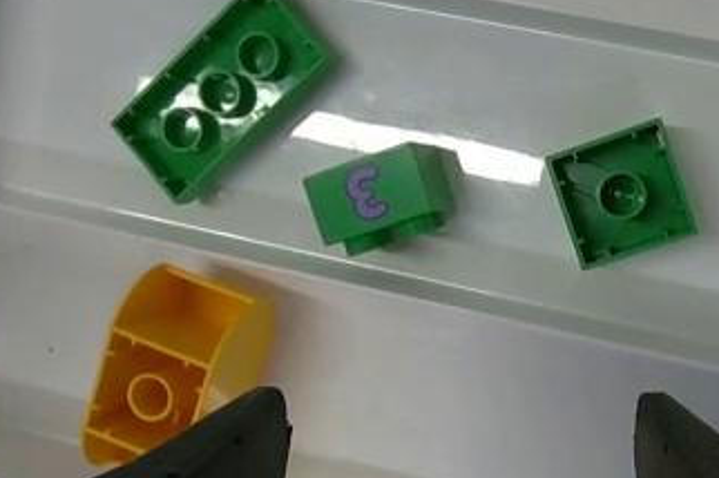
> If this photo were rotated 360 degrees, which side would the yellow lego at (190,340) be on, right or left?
left
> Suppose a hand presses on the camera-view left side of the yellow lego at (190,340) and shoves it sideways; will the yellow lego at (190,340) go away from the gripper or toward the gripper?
toward the gripper
